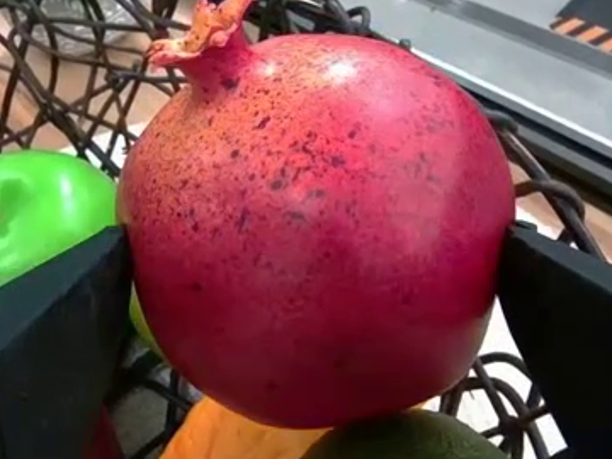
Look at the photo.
| required jaw opening for the red speckled pomegranate | 6.8 centimeters |
| distance from camera to the red speckled pomegranate | 8.4 centimeters |
